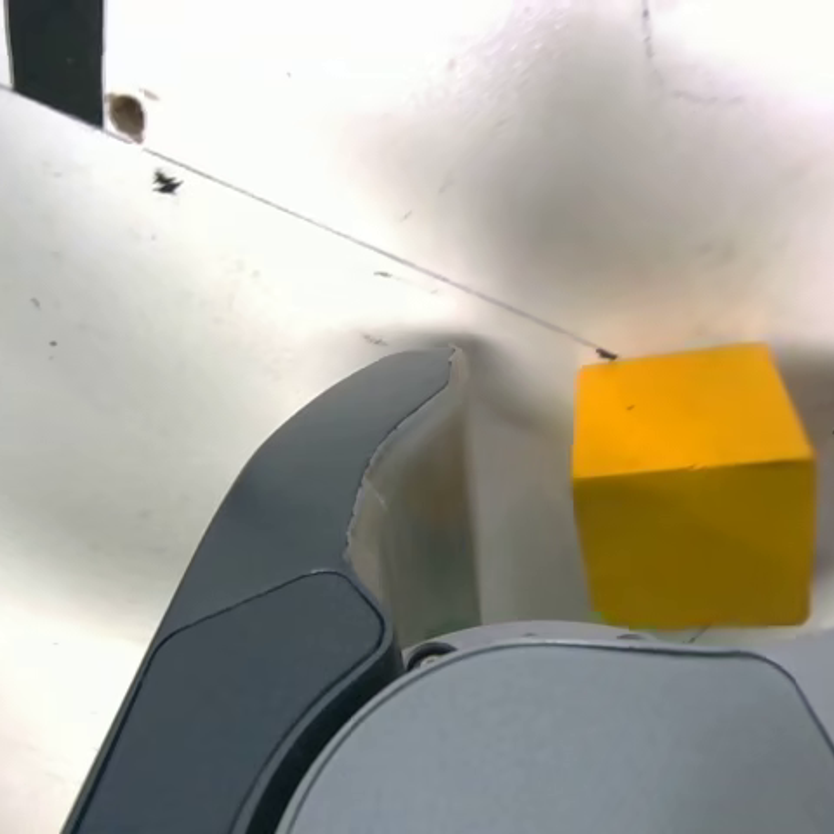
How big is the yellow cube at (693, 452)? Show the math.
True span ≈ 5.3 cm
Opposite edges: (690, 353), (699, 626)
Span in pixels = √((699 - 690)² + (626 - 353)²) = 273 px
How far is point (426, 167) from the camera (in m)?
0.132
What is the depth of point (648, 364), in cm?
14.0
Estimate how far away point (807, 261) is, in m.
0.129
